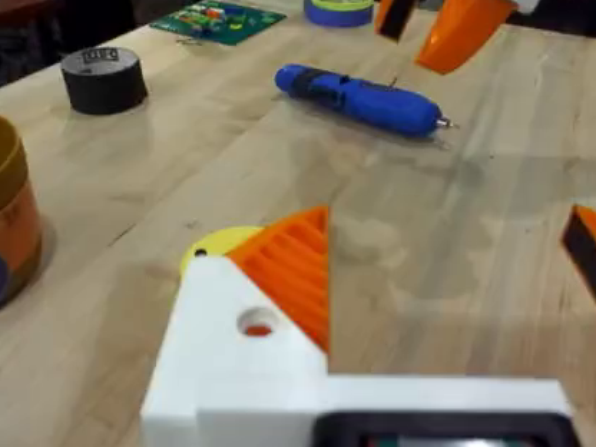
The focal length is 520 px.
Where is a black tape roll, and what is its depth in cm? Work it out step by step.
Position in the image: (103, 75)
Edge pixels: (68, 89), (141, 70)
Apparent size = sqrt((141 - 68)^2 + (89 - 70)^2) = 75 px
Physical size: about 8.1 cm
Distance from the camera = focal length * physical size / apparent size = 520 * 8.1 / 75 = 56.2 cm
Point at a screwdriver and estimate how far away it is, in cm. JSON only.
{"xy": [393, 109], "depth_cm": 55.4}
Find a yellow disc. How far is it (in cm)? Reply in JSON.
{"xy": [218, 241], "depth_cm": 40.1}
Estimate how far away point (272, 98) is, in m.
0.640
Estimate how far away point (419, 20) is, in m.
0.903
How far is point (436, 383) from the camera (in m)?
0.104
